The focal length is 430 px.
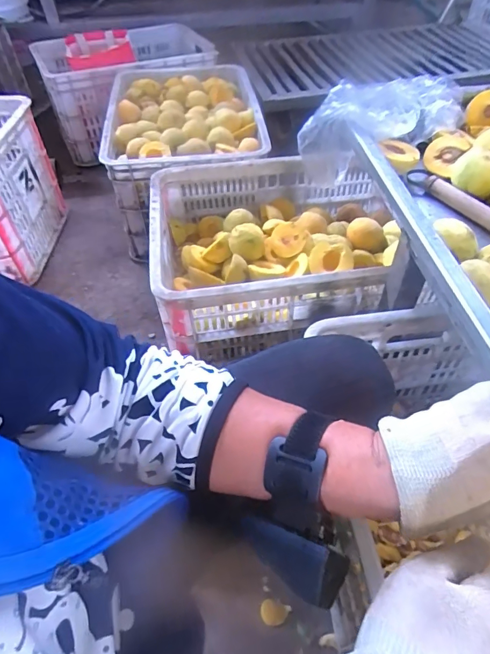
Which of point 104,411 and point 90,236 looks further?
point 90,236

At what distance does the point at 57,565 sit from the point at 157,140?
0.967 m

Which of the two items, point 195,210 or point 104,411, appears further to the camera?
point 195,210

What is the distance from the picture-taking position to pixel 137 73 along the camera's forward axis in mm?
1378

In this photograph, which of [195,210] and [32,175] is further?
[32,175]

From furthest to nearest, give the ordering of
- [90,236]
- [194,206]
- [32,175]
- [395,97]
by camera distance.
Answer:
[90,236] → [32,175] → [194,206] → [395,97]

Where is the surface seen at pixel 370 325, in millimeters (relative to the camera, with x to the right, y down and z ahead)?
(176, -3, 590)

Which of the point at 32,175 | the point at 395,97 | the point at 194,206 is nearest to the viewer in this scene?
the point at 395,97

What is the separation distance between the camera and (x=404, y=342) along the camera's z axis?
24.79 inches

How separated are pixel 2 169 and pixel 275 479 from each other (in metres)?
0.984

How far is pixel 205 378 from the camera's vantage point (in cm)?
29.6

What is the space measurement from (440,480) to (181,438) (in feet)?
0.506

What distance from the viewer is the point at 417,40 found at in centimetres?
182.3

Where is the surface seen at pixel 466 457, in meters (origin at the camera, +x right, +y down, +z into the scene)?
(0.110, 0.065, 0.211)

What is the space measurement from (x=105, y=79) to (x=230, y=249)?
979 mm

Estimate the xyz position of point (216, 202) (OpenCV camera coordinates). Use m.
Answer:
(-0.063, -0.276, 0.932)

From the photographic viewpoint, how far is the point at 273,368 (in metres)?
0.391

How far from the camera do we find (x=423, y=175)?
56.8cm

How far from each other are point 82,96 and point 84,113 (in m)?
0.051

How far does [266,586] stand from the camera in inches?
24.42

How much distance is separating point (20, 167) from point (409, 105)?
0.885 meters

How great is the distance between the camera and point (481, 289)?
16.24 inches

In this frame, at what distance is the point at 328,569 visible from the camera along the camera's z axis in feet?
0.793
